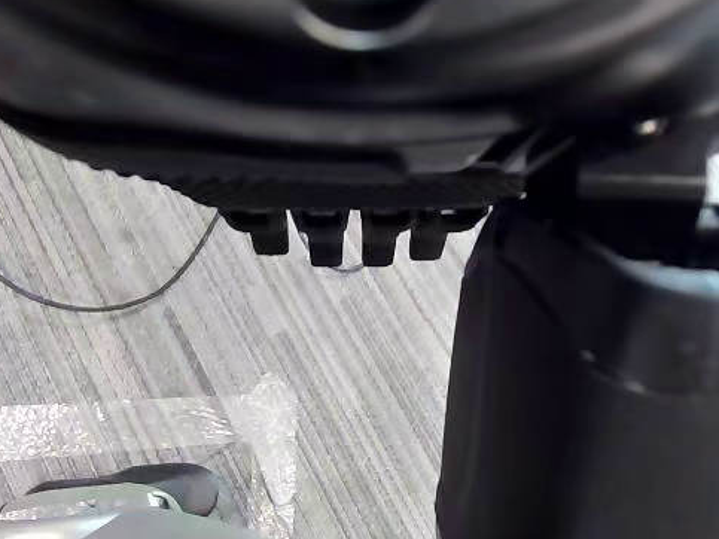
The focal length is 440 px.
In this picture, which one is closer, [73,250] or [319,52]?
[319,52]

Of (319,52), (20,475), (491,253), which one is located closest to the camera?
(319,52)

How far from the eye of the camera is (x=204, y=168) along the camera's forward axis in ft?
0.225

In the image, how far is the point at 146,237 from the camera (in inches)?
27.14

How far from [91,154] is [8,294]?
0.725m

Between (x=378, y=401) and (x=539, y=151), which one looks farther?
(x=378, y=401)

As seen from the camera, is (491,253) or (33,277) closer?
(491,253)

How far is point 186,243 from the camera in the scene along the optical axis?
0.702 metres

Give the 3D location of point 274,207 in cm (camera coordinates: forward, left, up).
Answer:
(8.4, 1.6, 1.1)

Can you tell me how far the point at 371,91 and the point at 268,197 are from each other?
0.033 meters

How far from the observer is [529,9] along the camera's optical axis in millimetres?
48

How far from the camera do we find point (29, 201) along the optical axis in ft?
2.175

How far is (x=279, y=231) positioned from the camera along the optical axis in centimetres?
12.0

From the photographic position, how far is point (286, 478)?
0.606 metres

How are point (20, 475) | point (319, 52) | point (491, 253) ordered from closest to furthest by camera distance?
1. point (319, 52)
2. point (491, 253)
3. point (20, 475)

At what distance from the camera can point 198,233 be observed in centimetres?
71.1

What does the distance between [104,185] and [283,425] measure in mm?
456

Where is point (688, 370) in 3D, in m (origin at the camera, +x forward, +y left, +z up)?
(0.047, -0.035, -0.011)

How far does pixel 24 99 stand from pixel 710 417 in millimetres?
90

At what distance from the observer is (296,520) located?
592 millimetres

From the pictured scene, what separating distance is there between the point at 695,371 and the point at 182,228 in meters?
0.737

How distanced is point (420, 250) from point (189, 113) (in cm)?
7.9

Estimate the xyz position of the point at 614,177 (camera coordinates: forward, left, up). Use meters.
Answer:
(0.051, -0.029, 0.010)
